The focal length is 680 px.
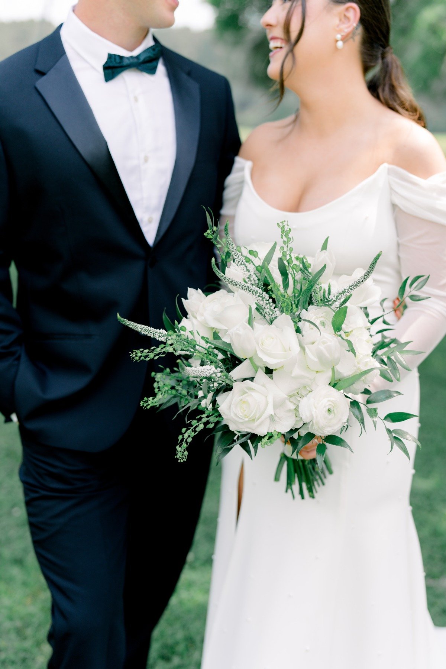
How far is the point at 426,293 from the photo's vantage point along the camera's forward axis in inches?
94.7

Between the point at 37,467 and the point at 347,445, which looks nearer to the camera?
the point at 347,445

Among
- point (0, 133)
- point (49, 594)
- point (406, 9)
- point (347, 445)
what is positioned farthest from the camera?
point (406, 9)

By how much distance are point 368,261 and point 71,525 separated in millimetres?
1434

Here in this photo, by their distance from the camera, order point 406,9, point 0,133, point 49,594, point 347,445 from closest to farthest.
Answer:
1. point 347,445
2. point 0,133
3. point 49,594
4. point 406,9

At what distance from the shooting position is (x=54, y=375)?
8.25ft

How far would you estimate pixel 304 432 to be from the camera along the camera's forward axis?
1.94 metres

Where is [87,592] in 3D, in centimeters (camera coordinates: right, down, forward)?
(-48, 92, 243)

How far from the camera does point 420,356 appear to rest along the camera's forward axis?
94.8 inches

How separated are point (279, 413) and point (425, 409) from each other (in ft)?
14.1

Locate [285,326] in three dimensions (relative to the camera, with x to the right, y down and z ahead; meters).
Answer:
(0.17, -0.02, 1.86)

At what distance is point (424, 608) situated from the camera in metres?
2.68

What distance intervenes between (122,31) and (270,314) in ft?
4.23

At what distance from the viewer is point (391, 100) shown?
2.57 m

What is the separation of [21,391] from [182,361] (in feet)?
2.16

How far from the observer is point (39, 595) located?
141 inches

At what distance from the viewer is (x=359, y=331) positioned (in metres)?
1.90

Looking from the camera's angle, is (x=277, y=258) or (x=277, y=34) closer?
(x=277, y=258)

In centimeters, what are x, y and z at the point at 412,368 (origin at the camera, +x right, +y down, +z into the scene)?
(66, 12, 238)

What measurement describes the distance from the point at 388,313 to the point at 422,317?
0.61ft

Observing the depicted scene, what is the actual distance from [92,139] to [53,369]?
0.85m

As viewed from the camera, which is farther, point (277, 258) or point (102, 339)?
point (102, 339)

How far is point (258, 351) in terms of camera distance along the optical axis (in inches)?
71.6
